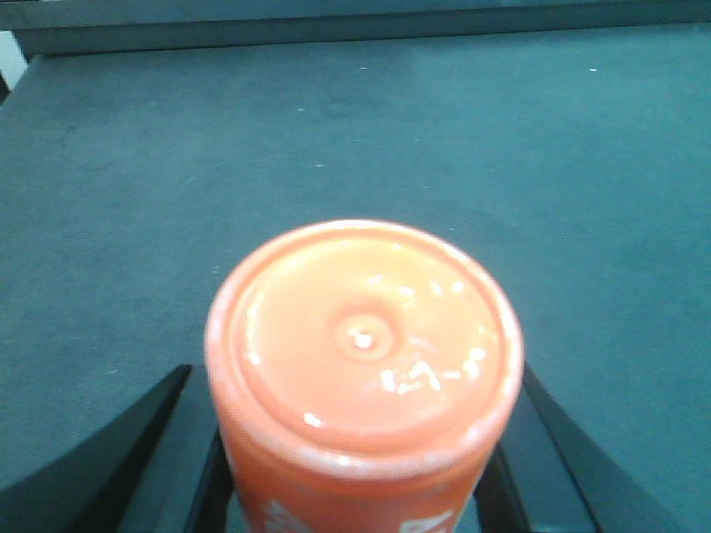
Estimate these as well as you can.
orange-topped container visible? (yes/no)
=> Yes.
